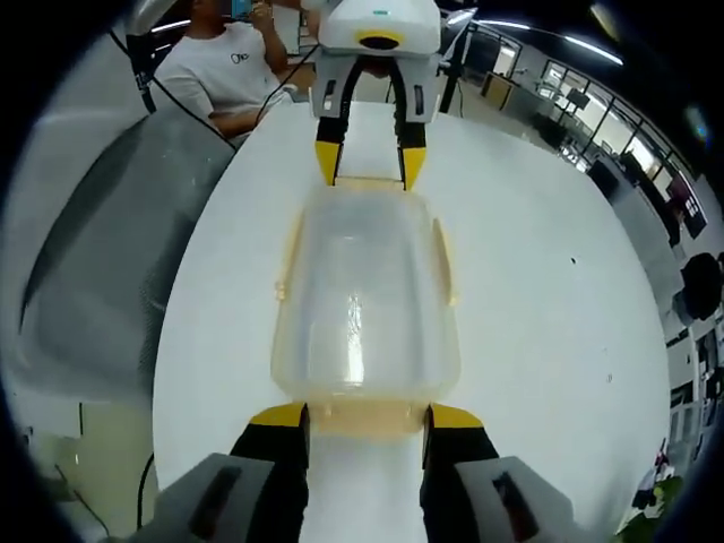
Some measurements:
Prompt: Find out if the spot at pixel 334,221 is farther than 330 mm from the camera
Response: Nope.

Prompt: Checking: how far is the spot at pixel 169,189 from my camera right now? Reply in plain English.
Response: Close to 250 mm.

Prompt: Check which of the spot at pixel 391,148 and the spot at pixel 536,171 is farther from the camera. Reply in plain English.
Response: The spot at pixel 536,171 is farther.

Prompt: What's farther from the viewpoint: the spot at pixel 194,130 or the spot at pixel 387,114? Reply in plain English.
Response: It's the spot at pixel 387,114.

